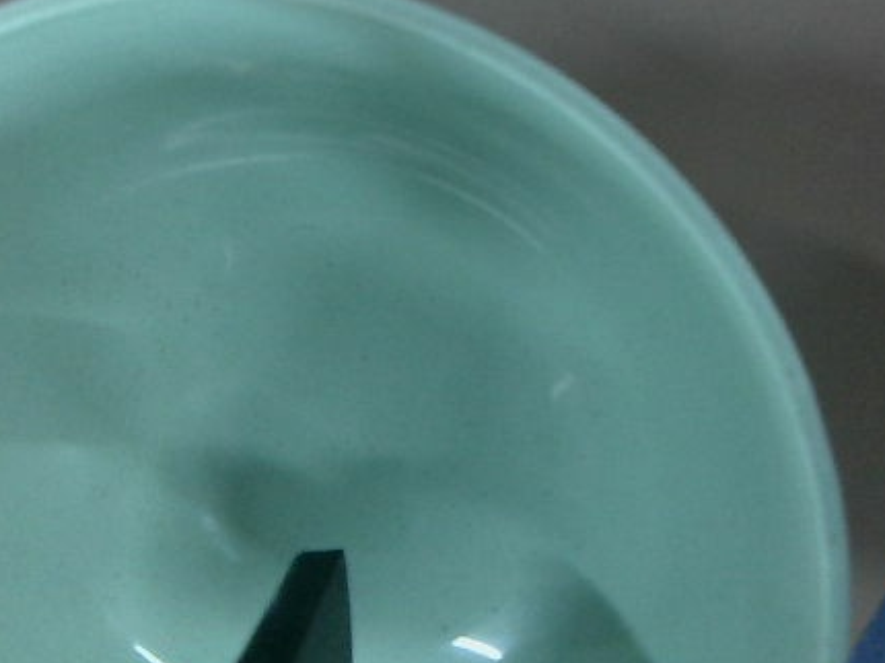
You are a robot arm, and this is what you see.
To land the fingertips on the green bowl at (276,266), translate the gripper 62 mm to the left, 49 mm up and 13 mm forward.
